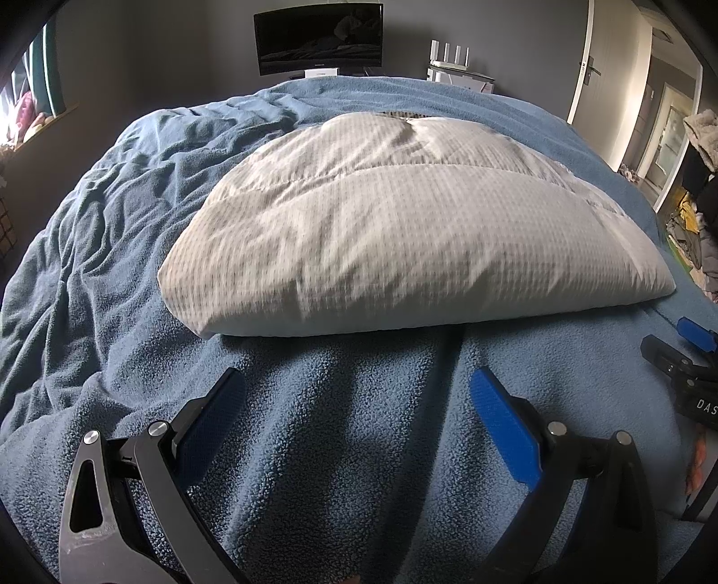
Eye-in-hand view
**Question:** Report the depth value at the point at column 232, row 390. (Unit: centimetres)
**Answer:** 9.9 cm

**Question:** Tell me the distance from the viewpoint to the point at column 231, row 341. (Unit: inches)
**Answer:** 7.4 in

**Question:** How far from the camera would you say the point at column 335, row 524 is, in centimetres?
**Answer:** 10.7 cm

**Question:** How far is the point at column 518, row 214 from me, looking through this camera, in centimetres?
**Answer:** 16.3 cm

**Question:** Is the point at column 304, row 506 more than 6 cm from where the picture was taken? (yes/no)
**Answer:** yes

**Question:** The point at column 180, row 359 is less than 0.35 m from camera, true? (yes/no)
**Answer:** yes

